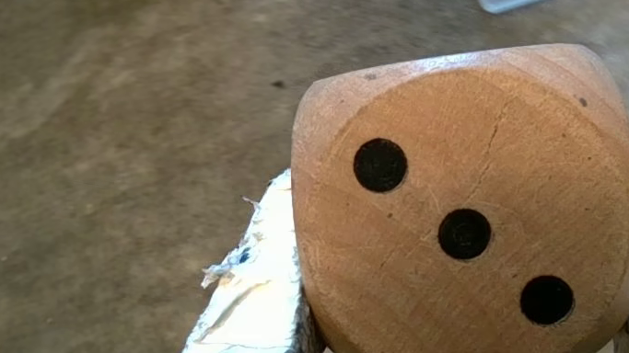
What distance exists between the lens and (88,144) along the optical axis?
0.78 meters

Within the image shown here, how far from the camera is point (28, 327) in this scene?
2.375 feet

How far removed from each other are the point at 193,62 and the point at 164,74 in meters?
0.04

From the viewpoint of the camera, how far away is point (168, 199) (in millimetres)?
736

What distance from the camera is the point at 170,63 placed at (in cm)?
79.5

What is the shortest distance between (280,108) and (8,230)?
1.164 ft

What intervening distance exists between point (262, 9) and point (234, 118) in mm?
151

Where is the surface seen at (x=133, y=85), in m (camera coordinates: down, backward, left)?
(-0.111, -0.795, 0.222)

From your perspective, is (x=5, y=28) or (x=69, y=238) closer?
(x=69, y=238)

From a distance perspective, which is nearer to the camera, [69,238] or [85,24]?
[69,238]

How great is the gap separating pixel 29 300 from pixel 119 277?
108 mm

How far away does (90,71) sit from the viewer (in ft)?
2.67

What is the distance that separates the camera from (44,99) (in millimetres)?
815

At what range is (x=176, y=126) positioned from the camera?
0.76 metres

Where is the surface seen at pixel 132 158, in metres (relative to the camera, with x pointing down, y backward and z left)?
(-0.019, -0.763, 0.217)

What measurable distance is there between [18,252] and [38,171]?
0.331ft

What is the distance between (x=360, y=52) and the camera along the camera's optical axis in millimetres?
744

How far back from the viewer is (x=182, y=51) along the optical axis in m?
0.80

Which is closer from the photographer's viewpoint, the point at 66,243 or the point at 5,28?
the point at 66,243

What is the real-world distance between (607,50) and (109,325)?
26.28 inches

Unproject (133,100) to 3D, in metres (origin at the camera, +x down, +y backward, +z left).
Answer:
(-0.092, -0.788, 0.220)
